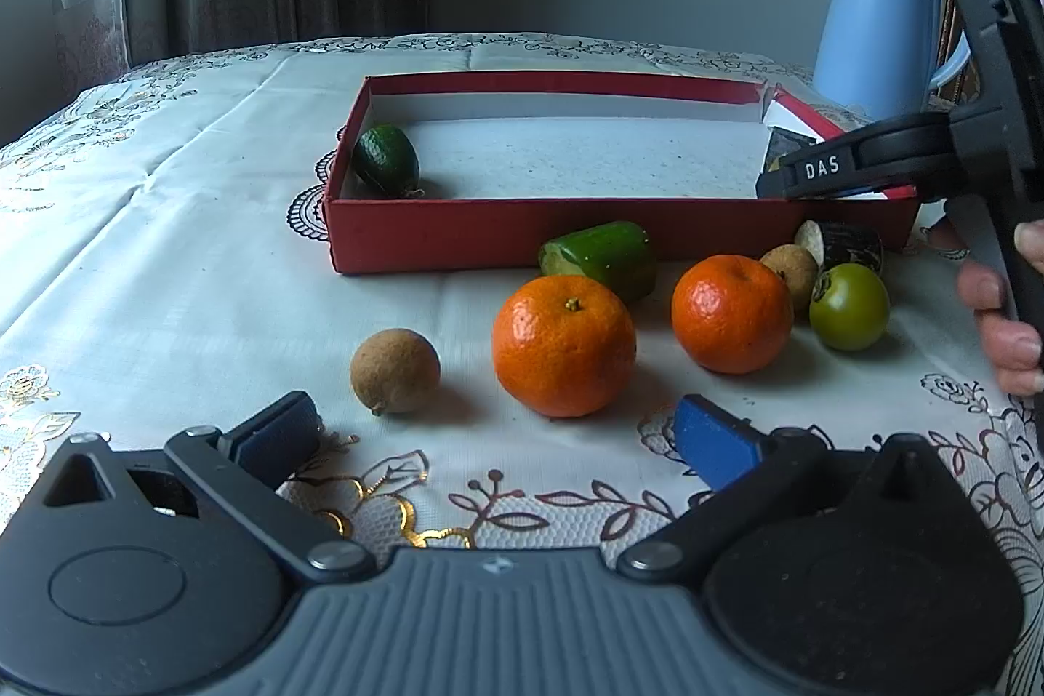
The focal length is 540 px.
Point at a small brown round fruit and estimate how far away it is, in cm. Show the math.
Pixel: (396, 364)
Opposite edges: (350, 374), (439, 367)
Span in pixels = sqrt((439 - 350)^2 + (374 - 367)^2) = 89 px
Physical span ≈ 2.6 cm
Distance from the camera = focal length * physical span / span in pixels = 540 * 2.6 / 89 = 15.8 cm
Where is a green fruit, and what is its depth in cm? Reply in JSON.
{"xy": [848, 301], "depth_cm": 17.3}
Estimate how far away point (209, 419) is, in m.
0.148
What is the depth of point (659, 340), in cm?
18.7
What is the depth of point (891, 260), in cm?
24.2
